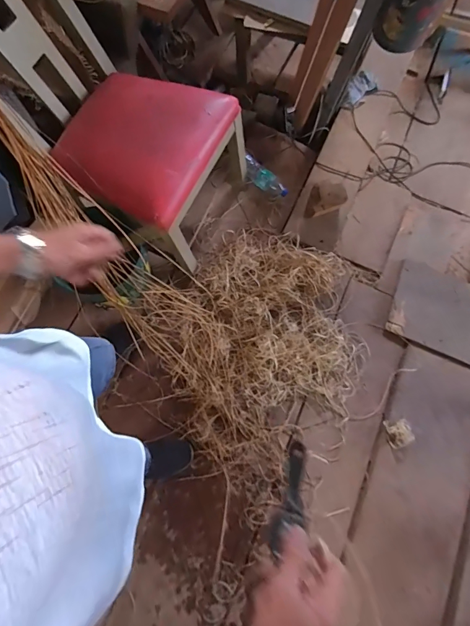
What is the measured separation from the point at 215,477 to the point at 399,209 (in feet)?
3.840

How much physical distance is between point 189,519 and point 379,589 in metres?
0.578

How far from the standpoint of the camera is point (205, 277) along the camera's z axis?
4.430 feet

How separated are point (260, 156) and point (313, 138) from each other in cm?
22.5

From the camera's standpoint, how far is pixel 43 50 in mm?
903

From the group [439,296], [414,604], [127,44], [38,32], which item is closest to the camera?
[38,32]

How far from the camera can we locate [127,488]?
51.3 cm

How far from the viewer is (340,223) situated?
1459 mm

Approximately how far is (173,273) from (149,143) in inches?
19.19

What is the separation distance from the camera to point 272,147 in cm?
146.6

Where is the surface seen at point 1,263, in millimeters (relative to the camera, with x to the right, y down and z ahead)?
(-299, -66, 442)

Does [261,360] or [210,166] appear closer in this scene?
[210,166]

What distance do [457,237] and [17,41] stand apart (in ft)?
5.316

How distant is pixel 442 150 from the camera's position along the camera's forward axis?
4.949ft

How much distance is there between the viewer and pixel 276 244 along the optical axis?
135.7 centimetres

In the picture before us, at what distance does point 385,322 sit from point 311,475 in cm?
56.3

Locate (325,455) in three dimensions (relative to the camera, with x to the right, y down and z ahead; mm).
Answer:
(277, 432, 1288)

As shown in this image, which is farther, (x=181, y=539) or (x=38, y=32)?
(x=181, y=539)

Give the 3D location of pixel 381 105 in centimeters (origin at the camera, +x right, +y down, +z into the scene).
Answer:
(61.5, -88.6, 149.5)

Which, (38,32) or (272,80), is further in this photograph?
(272,80)

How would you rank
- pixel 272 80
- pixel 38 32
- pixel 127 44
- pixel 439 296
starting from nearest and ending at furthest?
1. pixel 38 32
2. pixel 127 44
3. pixel 439 296
4. pixel 272 80

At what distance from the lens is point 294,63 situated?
5.020ft

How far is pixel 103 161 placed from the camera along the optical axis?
100.0cm
